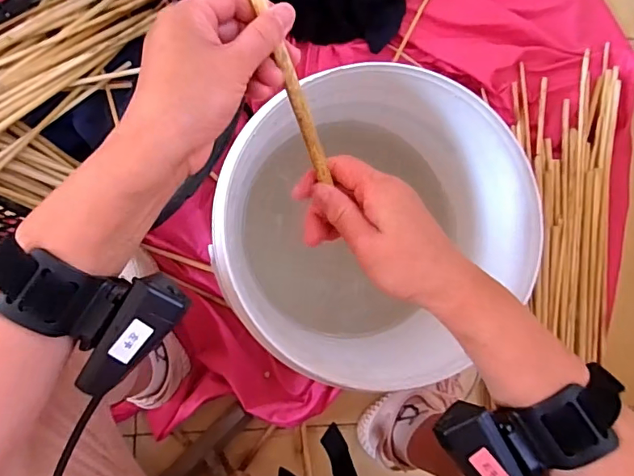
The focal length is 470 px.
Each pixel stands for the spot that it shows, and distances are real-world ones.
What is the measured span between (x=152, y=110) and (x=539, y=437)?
0.282 metres

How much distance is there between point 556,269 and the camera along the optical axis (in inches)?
28.34

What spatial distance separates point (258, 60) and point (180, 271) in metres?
0.501

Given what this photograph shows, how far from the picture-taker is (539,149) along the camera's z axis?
0.736 meters

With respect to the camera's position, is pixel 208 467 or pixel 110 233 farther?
pixel 208 467

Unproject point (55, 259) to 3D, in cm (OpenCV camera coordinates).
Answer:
(-13.1, 1.0, 23.1)

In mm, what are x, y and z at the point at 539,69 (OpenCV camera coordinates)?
(347, -269, 742)

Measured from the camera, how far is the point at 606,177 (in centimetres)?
74.3

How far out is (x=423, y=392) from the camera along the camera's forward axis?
0.679 metres

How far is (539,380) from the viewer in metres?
0.285

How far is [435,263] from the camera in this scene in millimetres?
295

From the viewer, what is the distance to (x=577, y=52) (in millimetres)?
751

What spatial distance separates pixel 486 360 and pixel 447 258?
0.209 feet

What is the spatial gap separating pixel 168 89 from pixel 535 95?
667mm

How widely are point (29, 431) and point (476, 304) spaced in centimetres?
29.4

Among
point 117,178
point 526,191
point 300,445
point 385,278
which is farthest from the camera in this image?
point 300,445

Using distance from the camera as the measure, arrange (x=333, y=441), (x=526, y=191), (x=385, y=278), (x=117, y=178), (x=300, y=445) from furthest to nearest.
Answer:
1. (x=300, y=445)
2. (x=333, y=441)
3. (x=526, y=191)
4. (x=385, y=278)
5. (x=117, y=178)

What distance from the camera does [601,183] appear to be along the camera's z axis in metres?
0.741

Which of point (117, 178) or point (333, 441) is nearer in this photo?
point (117, 178)

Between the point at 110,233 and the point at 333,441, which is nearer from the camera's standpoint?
the point at 110,233

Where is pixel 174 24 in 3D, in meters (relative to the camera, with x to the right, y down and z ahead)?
(-0.081, -0.120, 0.251)

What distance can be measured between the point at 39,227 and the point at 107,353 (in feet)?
0.250

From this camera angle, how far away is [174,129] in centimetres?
23.8
